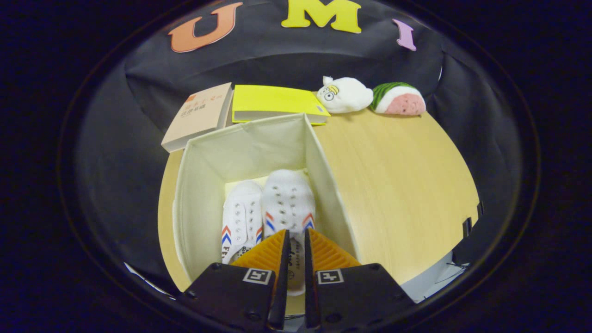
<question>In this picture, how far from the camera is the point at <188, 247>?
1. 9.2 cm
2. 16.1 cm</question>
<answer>1</answer>
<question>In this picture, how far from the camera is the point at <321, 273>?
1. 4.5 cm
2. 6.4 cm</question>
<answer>2</answer>
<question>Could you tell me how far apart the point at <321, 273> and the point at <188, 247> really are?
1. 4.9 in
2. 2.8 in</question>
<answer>1</answer>
